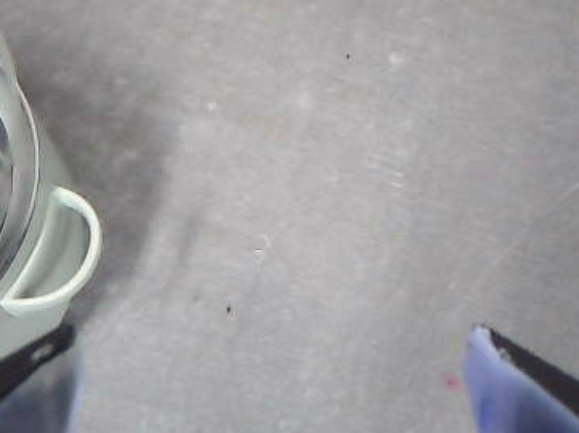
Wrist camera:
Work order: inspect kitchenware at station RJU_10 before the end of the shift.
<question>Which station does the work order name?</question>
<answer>RJU_10</answer>
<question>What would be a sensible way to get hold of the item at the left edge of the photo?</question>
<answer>Grip it by its side handle</answer>
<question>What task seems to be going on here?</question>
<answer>Possibly reaching for or moving a pot</answer>
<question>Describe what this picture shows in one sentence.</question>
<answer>A pale green pot with a looped handle and a lid sits at the left on a scuffed grey surface, with two bluish gripper fingers at the bottom corners.</answer>
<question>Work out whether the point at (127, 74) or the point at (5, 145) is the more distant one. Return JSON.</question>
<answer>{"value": "point at (127, 74)"}</answer>
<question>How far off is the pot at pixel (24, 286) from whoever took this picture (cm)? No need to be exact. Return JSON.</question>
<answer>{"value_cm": 38}</answer>
